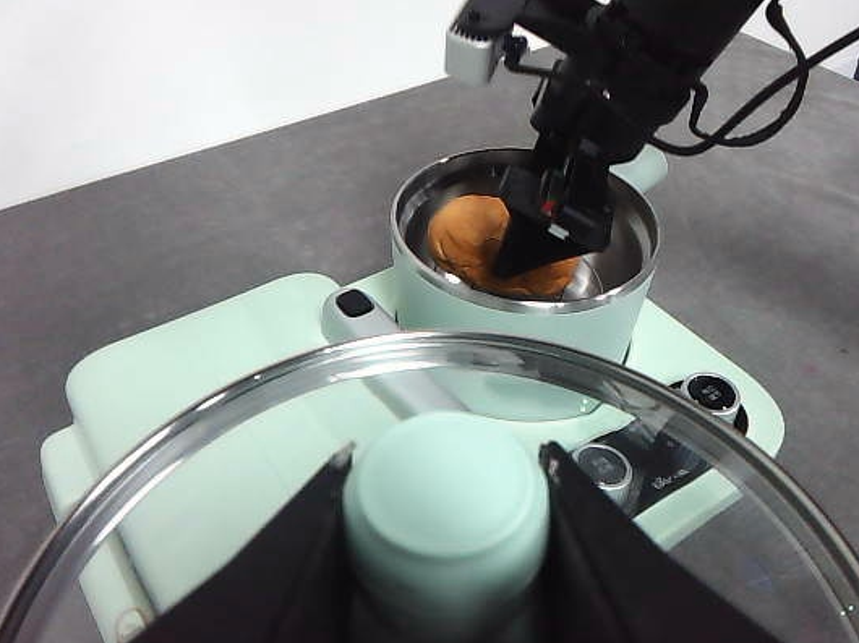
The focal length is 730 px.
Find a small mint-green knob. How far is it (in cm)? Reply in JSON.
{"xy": [446, 506], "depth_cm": 9.2}
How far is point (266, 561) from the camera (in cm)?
8.5
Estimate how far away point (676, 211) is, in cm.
68.5
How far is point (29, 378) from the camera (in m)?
0.516
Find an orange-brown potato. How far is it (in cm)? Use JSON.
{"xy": [469, 225], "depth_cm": 44.3}
